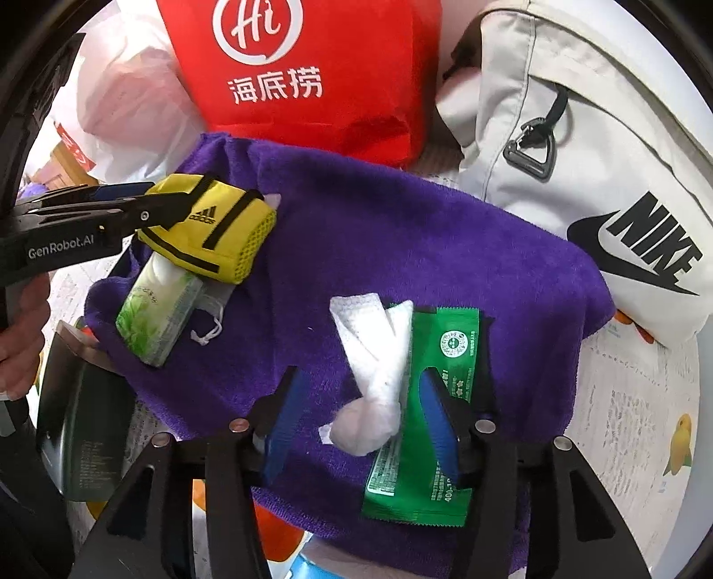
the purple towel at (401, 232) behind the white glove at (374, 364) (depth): 5.2 cm
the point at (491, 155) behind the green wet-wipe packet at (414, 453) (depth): 2.6 cm
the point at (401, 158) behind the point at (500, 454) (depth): 14.1 cm
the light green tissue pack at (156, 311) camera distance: 14.3 cm
